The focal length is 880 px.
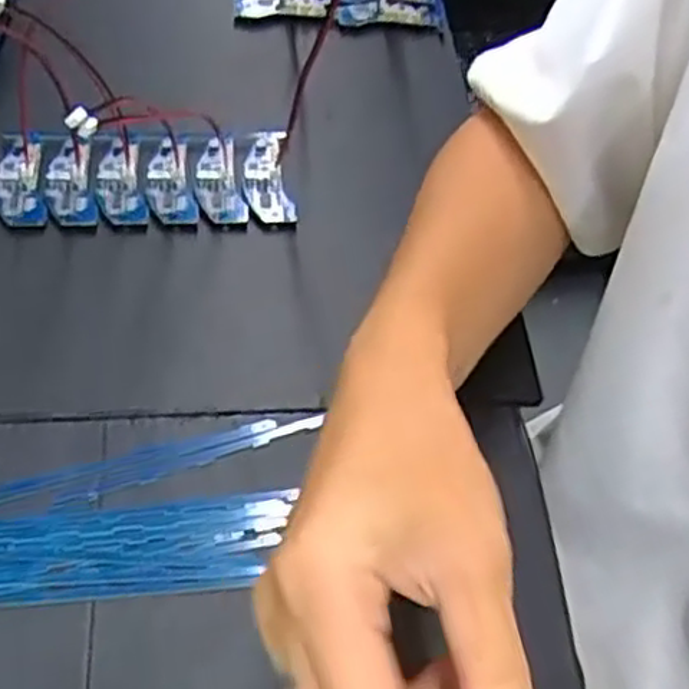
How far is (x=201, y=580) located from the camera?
0.363 meters

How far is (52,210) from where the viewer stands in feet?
1.538

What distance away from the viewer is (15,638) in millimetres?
343

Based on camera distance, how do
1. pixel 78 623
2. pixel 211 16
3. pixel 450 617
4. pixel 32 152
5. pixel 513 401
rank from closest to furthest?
1. pixel 450 617
2. pixel 78 623
3. pixel 513 401
4. pixel 32 152
5. pixel 211 16

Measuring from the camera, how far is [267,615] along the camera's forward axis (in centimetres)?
24.6

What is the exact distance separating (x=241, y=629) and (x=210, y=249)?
0.207 meters

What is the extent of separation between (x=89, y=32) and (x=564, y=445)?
366 millimetres

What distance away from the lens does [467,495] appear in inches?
9.58

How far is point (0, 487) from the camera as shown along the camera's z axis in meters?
0.381

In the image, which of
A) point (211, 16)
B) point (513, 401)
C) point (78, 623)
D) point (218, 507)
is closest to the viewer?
point (78, 623)

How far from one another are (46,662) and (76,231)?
224 mm

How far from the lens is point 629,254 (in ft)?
1.100

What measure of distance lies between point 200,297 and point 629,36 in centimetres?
24.3

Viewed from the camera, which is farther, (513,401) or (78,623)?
(513,401)

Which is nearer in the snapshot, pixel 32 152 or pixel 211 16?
pixel 32 152

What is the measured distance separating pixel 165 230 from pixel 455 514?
0.933ft

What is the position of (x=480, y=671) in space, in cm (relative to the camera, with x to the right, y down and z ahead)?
(3.6, 8.6, 23.1)

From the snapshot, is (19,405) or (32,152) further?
(32,152)

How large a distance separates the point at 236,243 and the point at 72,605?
206 mm

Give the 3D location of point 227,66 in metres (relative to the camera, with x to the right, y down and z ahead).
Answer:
(-0.075, -0.177, 0.567)

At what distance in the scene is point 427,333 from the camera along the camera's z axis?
0.990ft

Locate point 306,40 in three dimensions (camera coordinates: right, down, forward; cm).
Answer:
(-2.5, -20.0, 58.6)

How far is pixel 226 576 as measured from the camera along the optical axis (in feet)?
1.198
